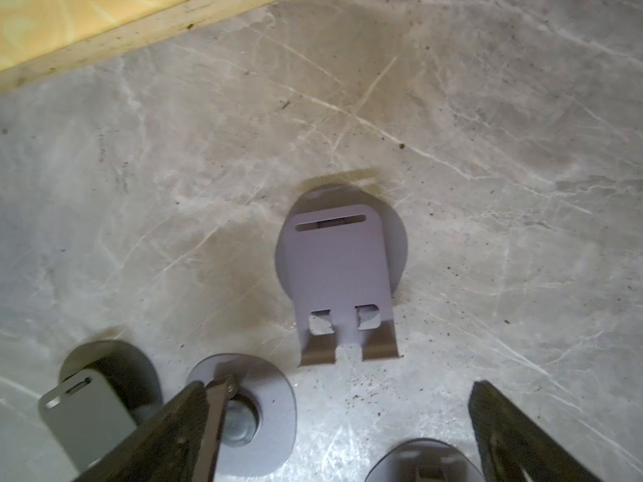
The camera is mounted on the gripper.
<question>Teleop check: in the wrist view, should I jog up or down to line up with the grey sheet-metal phone stand at 332,253, and how far? Give it in m. No need to be exact.</question>
<answer>up 0.01 metres</answer>
<question>How much does the wrist need to advance for the fingertips to be even with the grey sheet-metal phone stand at 332,253? Give it in m. No need to be exact.</question>
<answer>0.08 metres</answer>
